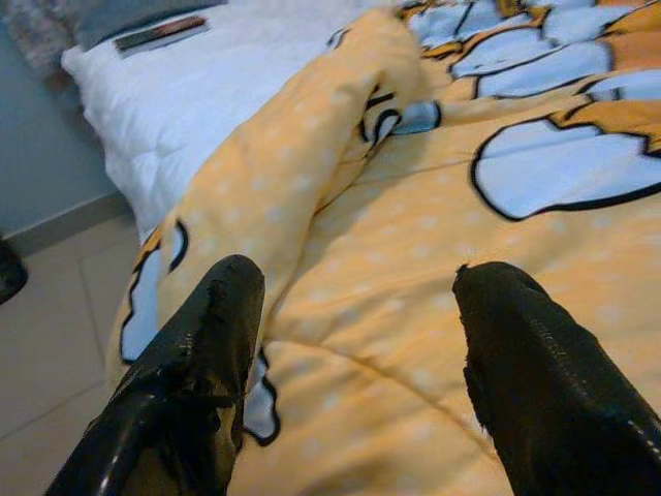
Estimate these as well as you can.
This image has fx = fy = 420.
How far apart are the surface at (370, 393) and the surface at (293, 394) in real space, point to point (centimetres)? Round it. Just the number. 4
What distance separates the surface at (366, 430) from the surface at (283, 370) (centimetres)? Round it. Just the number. 6
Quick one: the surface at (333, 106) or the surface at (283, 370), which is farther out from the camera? surface at (333, 106)
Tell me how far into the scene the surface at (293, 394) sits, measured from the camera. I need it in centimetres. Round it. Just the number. 23
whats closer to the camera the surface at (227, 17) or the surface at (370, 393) surface at (370, 393)
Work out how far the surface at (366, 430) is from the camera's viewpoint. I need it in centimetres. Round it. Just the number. 20
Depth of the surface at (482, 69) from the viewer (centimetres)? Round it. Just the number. 44
